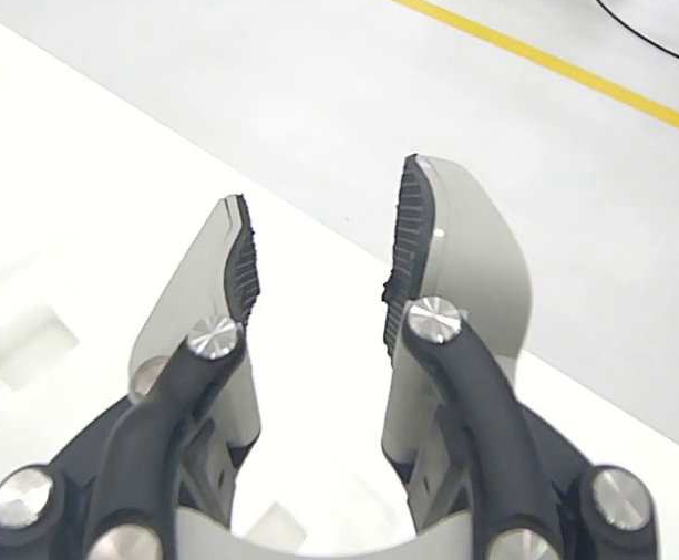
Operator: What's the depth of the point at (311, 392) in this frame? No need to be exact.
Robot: Around 0.32 meters.
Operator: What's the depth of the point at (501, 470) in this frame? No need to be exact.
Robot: Around 0.07 meters.
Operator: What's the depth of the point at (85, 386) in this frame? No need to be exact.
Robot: Around 0.31 meters.
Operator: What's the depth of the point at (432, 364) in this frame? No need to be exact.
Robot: Around 0.08 meters.
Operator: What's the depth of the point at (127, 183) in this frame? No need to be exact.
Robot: Around 0.43 meters.
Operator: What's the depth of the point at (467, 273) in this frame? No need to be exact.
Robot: Around 0.10 meters.
